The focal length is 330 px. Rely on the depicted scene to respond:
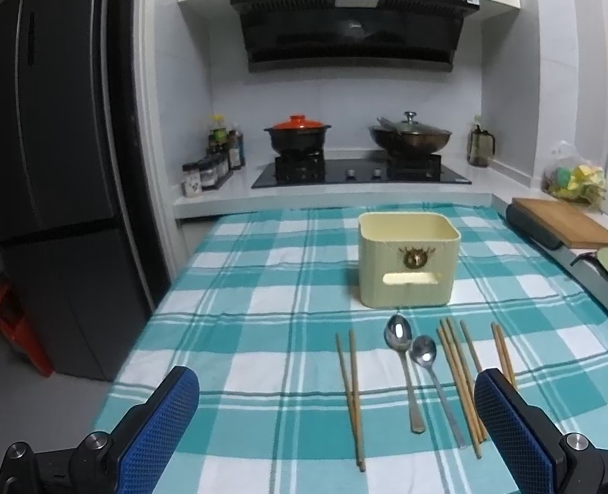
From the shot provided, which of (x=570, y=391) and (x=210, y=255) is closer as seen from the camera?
(x=570, y=391)

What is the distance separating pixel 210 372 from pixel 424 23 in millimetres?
1372

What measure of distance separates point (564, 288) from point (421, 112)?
1106mm

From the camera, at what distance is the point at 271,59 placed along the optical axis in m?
1.22

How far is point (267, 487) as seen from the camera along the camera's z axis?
26.4cm

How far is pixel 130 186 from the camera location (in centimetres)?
89.8

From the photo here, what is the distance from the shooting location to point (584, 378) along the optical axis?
12.42 inches

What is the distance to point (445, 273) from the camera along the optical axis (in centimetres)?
49.7

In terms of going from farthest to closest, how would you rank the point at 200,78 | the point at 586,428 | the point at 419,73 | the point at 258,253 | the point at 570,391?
the point at 419,73 > the point at 200,78 > the point at 258,253 > the point at 570,391 > the point at 586,428

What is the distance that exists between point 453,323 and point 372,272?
0.15 metres

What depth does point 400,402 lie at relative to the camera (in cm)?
35.2

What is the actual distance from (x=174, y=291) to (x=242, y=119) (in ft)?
3.43

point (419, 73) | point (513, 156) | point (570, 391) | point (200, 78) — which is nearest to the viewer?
point (570, 391)

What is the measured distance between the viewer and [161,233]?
3.175 feet

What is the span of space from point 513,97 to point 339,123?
76.8cm

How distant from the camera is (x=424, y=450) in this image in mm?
285

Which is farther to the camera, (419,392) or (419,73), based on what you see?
(419,73)

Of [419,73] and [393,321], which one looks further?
[419,73]

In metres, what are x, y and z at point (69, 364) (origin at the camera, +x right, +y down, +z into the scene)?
(-1.223, 0.560, 1.306)

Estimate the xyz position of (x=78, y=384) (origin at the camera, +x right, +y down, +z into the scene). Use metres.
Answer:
(-1.194, 0.667, 1.318)

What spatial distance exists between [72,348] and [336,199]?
1378 mm

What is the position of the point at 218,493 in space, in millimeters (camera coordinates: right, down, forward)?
(-93, 242, 256)

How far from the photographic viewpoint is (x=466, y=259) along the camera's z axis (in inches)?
25.87
